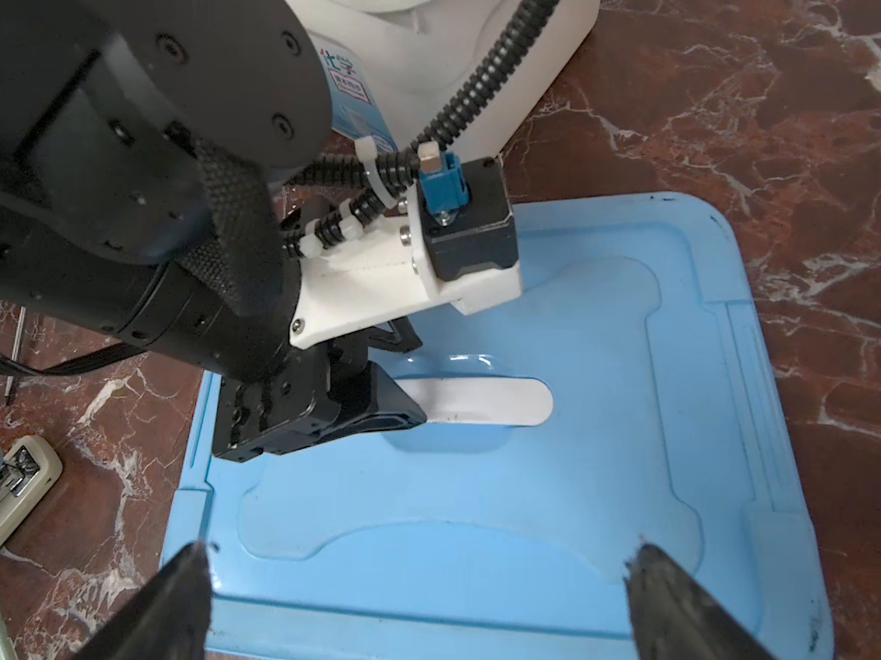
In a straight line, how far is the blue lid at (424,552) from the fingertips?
roughly 18.6 centimeters
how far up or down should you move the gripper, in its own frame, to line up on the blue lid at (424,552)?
14.8 centimeters down
